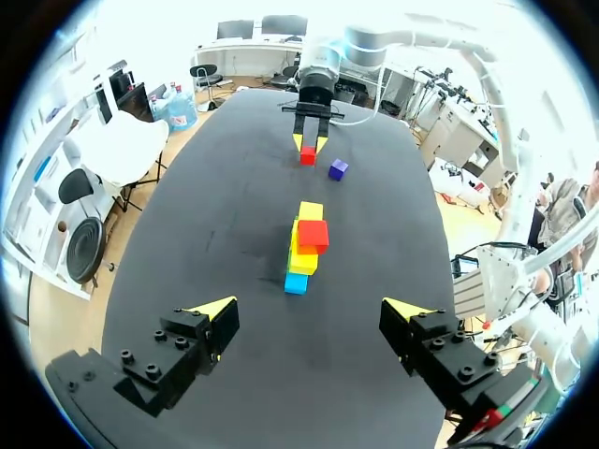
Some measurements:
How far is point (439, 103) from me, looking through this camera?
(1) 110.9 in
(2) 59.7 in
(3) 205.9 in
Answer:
(2)
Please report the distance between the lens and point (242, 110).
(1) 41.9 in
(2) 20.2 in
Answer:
(2)
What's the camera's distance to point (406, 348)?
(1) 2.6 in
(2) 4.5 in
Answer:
(1)
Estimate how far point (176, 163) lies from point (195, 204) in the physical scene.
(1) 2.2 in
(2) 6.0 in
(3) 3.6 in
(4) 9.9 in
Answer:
(2)
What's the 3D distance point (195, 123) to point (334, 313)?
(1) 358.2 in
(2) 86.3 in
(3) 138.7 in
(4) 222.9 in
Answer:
(2)
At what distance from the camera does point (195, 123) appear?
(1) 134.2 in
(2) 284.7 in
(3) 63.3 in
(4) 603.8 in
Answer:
(3)
